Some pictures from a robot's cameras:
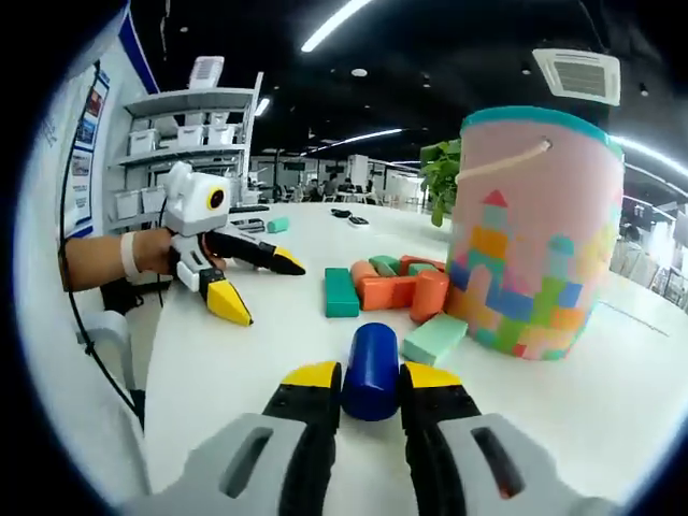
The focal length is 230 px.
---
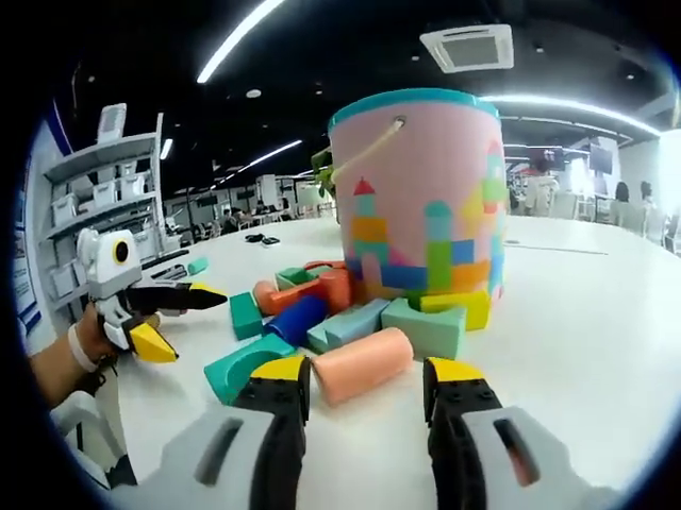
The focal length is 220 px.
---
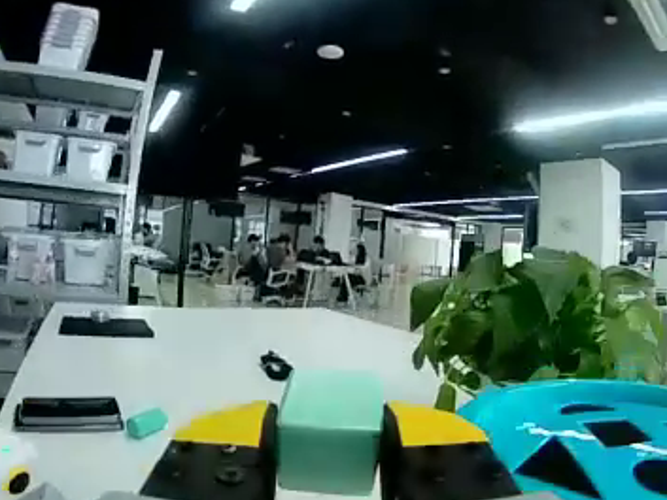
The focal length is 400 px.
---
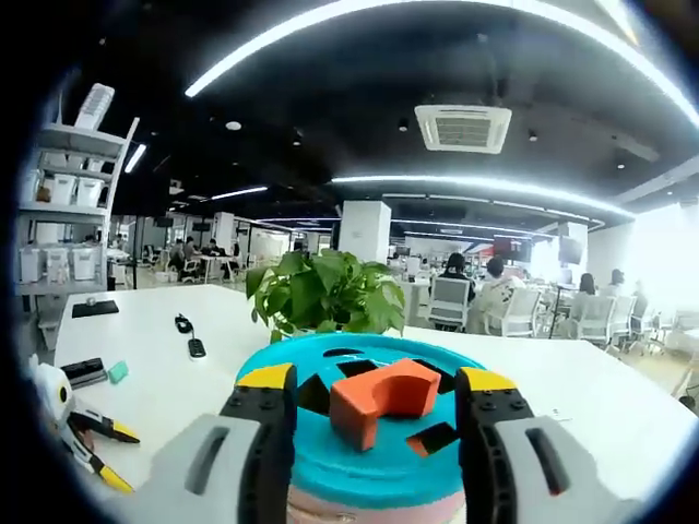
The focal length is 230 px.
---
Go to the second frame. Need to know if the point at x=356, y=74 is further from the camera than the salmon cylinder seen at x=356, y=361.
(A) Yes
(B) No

(A)

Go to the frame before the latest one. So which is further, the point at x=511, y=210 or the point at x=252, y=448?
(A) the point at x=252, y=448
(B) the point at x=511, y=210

(B)

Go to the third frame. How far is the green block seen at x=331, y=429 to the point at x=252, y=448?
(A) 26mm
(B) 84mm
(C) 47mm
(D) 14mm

(A)

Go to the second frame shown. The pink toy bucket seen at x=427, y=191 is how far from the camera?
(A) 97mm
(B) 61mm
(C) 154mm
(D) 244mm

(C)

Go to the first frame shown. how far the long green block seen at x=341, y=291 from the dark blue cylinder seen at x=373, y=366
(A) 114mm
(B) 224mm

(A)

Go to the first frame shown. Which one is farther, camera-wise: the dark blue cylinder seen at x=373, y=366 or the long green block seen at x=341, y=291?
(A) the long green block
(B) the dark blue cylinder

(A)

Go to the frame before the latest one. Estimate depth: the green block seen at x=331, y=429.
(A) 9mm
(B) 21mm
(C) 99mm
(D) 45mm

(C)

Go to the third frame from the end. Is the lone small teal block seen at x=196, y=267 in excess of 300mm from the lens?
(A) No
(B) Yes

(B)

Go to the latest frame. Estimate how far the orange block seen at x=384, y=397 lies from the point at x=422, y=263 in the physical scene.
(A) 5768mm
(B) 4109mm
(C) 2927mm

(A)

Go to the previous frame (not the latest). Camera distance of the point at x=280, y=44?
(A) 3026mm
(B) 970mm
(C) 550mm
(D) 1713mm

(A)

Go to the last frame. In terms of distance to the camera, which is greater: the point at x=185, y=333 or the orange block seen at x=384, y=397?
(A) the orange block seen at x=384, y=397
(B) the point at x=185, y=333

(B)

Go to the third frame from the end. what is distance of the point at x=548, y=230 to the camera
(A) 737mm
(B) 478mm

(B)

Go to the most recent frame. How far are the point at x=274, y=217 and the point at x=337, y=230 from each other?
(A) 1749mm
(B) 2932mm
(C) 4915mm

(A)

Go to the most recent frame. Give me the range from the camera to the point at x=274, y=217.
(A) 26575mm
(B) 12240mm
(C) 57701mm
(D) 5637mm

(D)

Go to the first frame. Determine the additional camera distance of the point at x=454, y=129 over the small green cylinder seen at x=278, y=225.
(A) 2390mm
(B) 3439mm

(B)

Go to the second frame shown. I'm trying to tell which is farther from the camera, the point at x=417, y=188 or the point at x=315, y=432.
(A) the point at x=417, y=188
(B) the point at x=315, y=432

(A)

